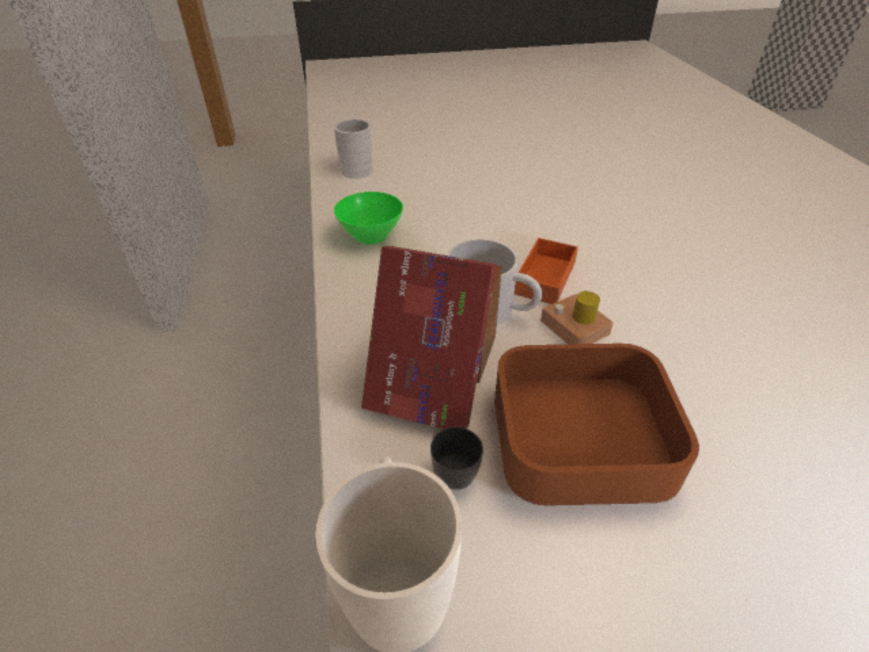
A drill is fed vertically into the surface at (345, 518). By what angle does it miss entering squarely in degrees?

88

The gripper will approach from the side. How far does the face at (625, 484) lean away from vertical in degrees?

0

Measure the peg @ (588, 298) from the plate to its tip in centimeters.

3.0

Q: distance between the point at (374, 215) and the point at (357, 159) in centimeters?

16.5

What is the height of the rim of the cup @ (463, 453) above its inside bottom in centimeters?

3.6

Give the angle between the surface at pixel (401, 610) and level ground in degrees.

89

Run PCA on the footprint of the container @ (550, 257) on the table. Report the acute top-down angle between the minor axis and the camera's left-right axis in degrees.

25

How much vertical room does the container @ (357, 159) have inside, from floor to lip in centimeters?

7.7

